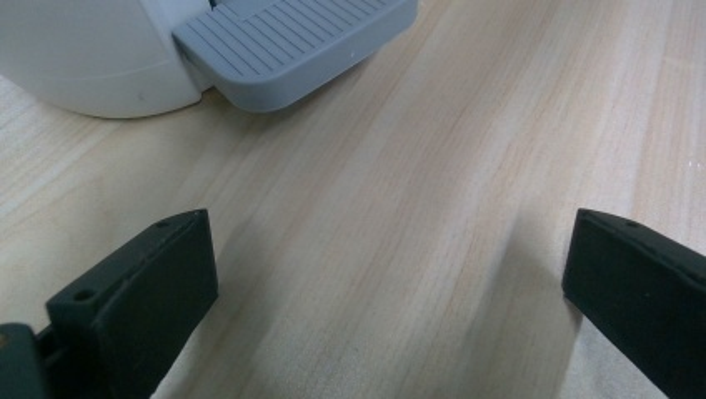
### Check whether the distance from the camera to pixel x=182, y=273 exceeds 10 cm. Answer in JSON.
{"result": false}

### Guess how far pixel x=192, y=173 is from the lens. I need it in centimeters. Round it. Answer in JSON.
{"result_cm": 11}

### From the camera, how far is pixel x=215, y=320 in centimeters? Round it. Answer in JSON.
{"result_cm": 9}

